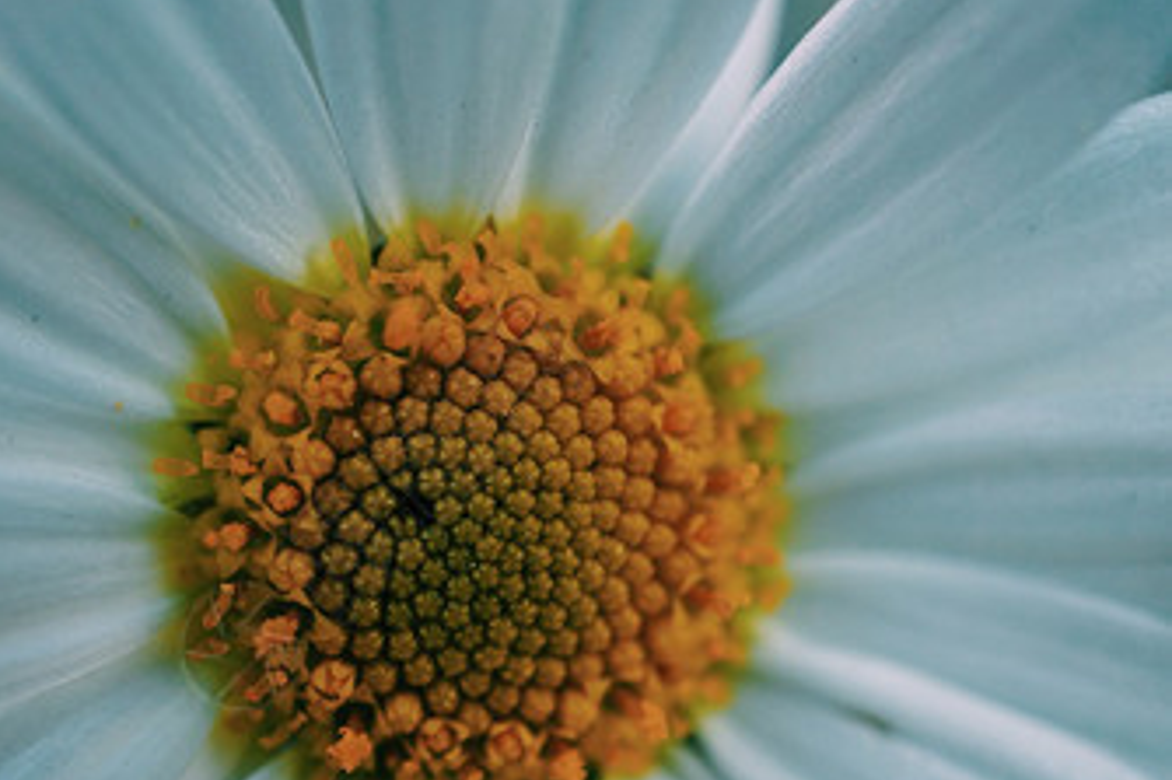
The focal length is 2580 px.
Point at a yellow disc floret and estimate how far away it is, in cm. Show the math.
Position in the image: (474, 519)
Edges: (173, 561), (774, 477)
Size in the image = √((774 - 173)² + (561 - 477)²) = 607 px
Real size ≈ 1.5 cm
Depth = focal length · real size / size in the image = 2580 · 1.5 / 607 = 6.4 cm
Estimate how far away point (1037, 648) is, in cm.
6.4
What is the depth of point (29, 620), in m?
0.058
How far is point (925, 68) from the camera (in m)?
0.059
